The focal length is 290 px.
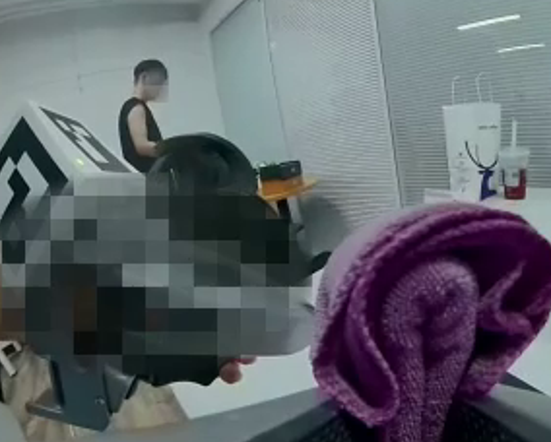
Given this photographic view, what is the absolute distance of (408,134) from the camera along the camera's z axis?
1607mm

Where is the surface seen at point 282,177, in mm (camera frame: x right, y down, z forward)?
(35, -255, 1783)

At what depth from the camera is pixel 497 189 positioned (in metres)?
0.701

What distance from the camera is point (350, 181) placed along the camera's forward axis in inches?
82.95

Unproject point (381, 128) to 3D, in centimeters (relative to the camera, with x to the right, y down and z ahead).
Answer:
(63.3, -60.3, 175.7)

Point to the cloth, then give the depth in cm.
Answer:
[435, 305], 6.1 cm

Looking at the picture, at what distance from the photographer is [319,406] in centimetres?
8.0

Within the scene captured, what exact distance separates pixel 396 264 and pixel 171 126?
3872 millimetres

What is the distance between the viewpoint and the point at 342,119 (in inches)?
79.23

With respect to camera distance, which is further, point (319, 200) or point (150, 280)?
point (319, 200)

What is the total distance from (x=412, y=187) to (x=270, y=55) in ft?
5.828

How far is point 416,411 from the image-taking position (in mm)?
66

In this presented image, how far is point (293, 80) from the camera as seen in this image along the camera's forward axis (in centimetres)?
236.3

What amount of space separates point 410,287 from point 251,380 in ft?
1.010

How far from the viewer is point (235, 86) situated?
3.175m

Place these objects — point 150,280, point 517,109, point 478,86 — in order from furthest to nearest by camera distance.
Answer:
1. point 478,86
2. point 517,109
3. point 150,280

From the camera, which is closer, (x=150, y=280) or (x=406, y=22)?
(x=150, y=280)

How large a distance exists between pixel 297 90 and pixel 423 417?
2537 mm
